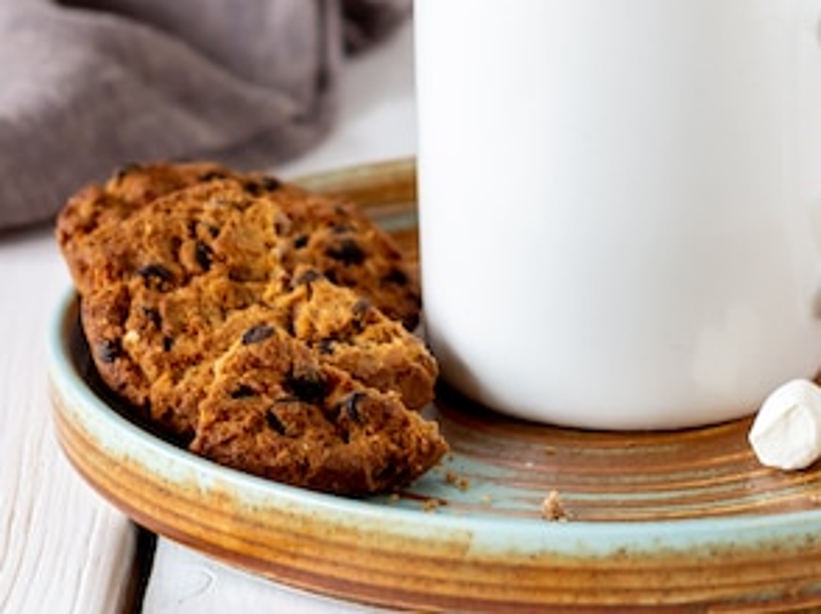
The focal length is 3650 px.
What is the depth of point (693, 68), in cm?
66.3
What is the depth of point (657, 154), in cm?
66.5
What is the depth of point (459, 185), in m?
0.68
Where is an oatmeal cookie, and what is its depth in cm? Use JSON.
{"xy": [255, 325], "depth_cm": 65.9}
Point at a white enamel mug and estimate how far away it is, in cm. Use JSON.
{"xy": [654, 163], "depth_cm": 66.5}
